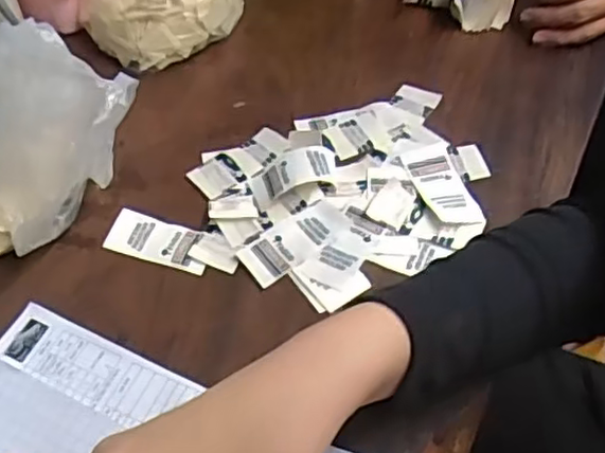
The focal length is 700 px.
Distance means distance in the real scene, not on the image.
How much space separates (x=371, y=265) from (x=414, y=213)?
0.05m

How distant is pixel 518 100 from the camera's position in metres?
0.57

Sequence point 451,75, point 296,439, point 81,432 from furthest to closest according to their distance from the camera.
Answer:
1. point 451,75
2. point 81,432
3. point 296,439

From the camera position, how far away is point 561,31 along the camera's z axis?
1.954 feet

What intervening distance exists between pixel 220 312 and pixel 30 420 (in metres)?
0.13

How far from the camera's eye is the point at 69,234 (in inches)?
19.68

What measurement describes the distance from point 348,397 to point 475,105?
0.36 meters

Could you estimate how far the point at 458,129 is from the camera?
1.804 feet

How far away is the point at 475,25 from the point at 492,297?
1.200 feet

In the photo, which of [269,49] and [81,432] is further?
[269,49]

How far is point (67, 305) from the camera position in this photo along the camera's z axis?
0.47m

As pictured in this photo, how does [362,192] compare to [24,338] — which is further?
[362,192]

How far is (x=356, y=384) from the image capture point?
0.27m

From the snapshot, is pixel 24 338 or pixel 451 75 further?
pixel 451 75

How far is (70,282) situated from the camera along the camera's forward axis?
0.48 m

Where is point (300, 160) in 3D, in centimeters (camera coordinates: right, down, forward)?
(-0.2, -4.8, 51.1)

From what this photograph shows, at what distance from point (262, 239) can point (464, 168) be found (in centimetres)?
16.1

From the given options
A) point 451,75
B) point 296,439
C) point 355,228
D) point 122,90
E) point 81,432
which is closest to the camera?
point 296,439

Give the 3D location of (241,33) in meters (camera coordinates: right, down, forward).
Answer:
(-0.058, -0.179, 0.652)

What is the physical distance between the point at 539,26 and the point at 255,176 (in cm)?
27.7

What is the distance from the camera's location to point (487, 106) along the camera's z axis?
56.6cm

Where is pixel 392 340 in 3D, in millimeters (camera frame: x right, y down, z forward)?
(36, 46, 284)

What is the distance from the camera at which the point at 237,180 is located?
0.53 metres
